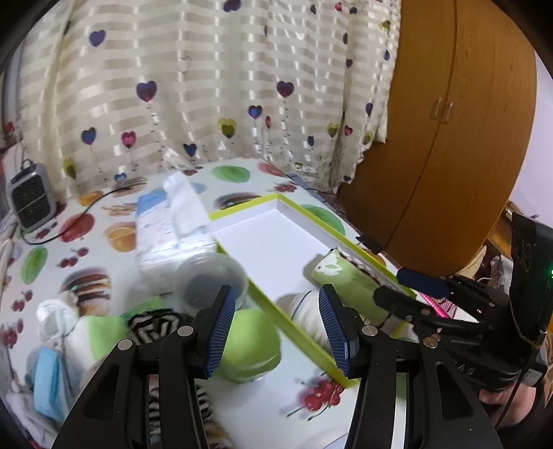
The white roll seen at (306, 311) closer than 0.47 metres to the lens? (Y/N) Y
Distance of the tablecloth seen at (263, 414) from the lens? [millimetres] 141 millimetres from the camera.
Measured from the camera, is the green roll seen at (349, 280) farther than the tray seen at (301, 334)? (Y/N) Y
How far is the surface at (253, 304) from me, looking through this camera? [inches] 9.1 inches.
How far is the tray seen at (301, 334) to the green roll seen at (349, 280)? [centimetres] Estimated: 9.0 centimetres.
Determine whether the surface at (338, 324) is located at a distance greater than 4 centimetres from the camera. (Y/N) Y
